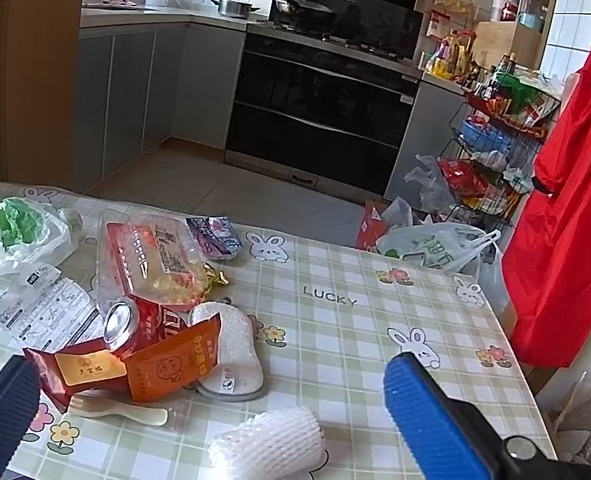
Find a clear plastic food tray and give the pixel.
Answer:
(153, 259)

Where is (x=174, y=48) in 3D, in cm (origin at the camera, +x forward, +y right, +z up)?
(194.3, -57.4, 96.8)

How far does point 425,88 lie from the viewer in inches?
77.82

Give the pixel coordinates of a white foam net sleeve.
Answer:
(269, 449)

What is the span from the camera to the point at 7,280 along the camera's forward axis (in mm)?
520

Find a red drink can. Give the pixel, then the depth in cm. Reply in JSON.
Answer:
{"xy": [136, 326], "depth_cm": 42.4}

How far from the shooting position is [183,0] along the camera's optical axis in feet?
8.00

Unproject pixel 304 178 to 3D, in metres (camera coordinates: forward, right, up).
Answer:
(2.348, 0.053, 0.333)

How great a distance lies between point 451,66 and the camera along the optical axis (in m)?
1.99

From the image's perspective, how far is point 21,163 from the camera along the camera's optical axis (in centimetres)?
97.0

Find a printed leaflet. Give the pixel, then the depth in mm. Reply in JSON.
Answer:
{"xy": [48, 310], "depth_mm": 457}

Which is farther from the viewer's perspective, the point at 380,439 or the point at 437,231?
the point at 437,231

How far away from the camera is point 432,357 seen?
64.4 centimetres

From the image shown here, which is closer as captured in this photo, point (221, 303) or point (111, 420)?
point (111, 420)

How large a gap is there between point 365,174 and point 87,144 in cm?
142.5

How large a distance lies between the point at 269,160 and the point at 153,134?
25.39 inches

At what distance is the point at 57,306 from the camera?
465 mm

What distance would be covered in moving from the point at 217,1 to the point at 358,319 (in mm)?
2430

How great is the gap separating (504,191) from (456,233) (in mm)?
352

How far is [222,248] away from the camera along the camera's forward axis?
2.343ft

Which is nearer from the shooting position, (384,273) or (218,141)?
(384,273)

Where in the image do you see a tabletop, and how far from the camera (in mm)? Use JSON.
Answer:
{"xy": [353, 324], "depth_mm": 668}
